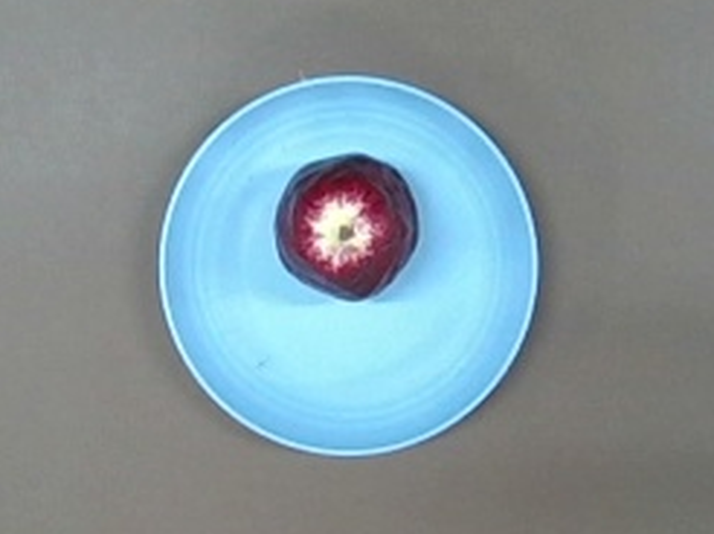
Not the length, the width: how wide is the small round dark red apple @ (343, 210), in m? 0.07 m
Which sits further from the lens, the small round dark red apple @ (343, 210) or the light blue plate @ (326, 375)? The light blue plate
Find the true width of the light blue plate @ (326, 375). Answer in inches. 8 in
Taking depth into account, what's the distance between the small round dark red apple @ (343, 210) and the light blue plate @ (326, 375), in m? 0.12 m
